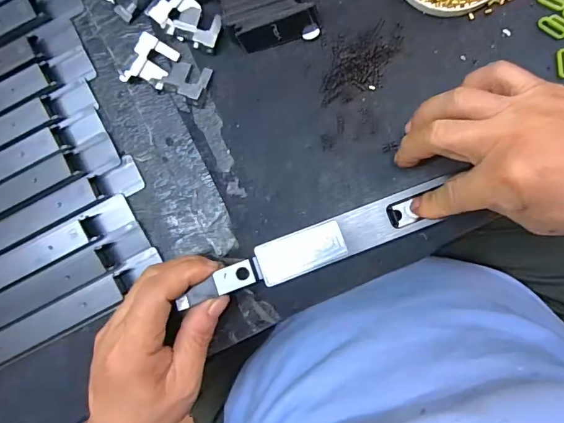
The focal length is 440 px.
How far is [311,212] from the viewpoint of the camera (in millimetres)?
288

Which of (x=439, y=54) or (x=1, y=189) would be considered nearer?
(x=439, y=54)

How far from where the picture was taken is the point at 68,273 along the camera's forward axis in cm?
29.8

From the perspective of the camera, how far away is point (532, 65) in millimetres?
266

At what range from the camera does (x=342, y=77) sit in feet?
0.914

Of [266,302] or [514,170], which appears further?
[266,302]

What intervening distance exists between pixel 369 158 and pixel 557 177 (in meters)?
0.118

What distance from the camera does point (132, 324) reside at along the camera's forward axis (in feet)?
0.790

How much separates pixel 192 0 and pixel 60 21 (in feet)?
0.313

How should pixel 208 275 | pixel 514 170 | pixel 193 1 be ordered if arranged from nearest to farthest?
pixel 514 170
pixel 208 275
pixel 193 1

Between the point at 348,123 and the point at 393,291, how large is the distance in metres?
0.132

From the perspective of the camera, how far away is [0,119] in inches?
11.97

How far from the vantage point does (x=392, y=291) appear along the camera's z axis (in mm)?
329

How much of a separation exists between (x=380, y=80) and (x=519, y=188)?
12.2 cm

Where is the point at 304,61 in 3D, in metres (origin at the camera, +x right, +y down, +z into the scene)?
(0.016, -0.103, 0.288)

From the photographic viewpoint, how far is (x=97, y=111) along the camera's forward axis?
1.010 feet

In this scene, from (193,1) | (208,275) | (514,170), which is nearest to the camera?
(514,170)

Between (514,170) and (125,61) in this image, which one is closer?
(514,170)

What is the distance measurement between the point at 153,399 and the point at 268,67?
8.29 inches

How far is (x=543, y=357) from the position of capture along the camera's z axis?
0.278 metres

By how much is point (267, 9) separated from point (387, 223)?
15.6 cm

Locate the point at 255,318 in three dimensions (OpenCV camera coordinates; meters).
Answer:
(-0.016, 0.068, 0.298)

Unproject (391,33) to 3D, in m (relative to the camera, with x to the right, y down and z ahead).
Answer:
(0.074, -0.120, 0.278)
